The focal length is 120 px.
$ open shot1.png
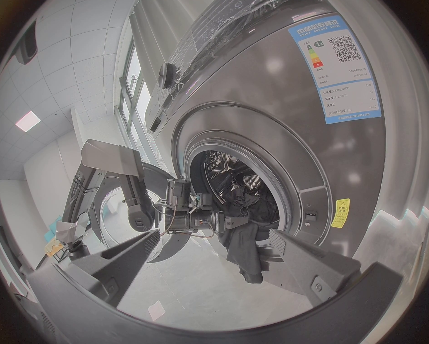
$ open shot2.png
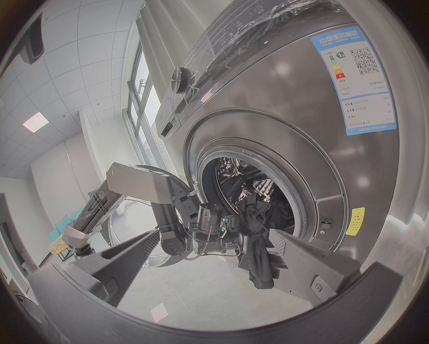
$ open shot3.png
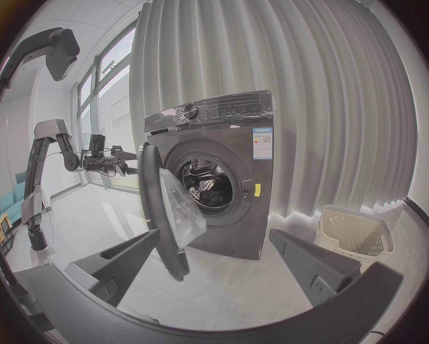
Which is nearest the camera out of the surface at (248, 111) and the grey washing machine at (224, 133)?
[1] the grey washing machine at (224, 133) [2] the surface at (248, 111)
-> 2
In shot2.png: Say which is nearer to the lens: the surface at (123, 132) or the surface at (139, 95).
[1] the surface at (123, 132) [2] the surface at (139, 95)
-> 2
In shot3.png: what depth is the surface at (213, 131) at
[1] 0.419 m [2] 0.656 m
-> 1
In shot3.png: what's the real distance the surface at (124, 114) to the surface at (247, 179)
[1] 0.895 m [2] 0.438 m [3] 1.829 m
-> 3
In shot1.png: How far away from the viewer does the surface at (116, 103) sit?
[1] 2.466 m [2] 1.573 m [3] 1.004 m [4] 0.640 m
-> 1
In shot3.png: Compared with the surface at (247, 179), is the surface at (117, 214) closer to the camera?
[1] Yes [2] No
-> 2
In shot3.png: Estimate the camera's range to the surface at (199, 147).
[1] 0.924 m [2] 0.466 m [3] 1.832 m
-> 2
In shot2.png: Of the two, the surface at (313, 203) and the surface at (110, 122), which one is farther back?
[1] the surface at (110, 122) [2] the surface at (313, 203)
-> 1
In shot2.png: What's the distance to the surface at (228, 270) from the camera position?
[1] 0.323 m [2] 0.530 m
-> 2
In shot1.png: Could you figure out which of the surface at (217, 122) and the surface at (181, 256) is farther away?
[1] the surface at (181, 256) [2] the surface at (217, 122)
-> 1
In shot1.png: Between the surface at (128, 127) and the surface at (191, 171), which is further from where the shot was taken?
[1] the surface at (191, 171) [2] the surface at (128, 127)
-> 2
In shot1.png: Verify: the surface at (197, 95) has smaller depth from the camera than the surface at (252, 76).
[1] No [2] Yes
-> 1
